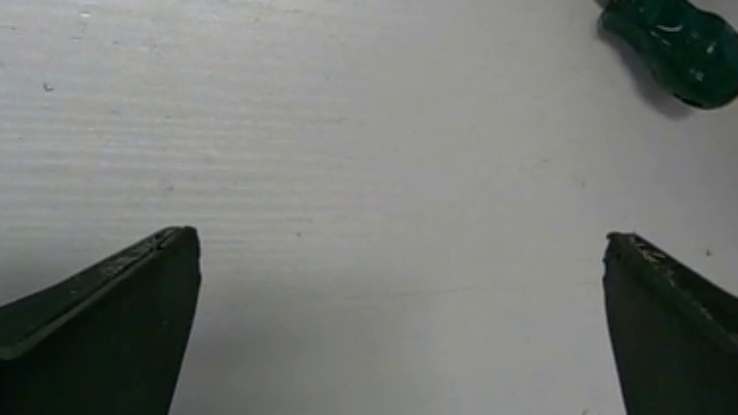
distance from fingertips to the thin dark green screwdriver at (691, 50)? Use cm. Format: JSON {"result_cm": 18.3}
